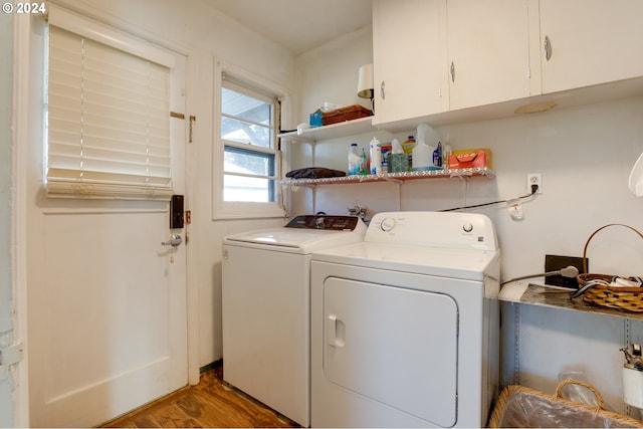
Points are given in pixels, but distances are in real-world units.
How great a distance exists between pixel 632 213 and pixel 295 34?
2.44 metres

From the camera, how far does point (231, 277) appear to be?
1.88 meters

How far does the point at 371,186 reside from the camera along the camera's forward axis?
227 cm

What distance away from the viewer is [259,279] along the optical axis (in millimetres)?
1718

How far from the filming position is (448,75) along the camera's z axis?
1572 millimetres

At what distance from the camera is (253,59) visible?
93.3 inches

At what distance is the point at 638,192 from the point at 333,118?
1.68 m

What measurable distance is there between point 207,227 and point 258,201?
1.79 feet

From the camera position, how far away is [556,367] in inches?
63.7

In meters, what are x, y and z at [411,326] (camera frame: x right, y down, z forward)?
(0.37, 0.46, 1.23)

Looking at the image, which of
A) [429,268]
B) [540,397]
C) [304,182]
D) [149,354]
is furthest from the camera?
[304,182]

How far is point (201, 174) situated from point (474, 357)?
1863mm

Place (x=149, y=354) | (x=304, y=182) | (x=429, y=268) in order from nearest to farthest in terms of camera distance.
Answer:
(x=429, y=268), (x=149, y=354), (x=304, y=182)

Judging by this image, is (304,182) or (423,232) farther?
(304,182)

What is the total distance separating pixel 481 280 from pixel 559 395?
0.97 meters

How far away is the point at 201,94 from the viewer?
202cm

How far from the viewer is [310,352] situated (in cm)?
153

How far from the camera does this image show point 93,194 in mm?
1516

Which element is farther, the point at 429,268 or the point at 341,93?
the point at 341,93

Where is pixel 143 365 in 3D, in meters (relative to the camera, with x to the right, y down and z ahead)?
(-1.05, 0.88, 1.75)

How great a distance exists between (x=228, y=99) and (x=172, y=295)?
58.1 inches

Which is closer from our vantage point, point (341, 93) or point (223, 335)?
point (223, 335)

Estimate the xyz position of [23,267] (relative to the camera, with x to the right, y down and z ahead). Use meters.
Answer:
(-0.64, 0.11, 0.64)
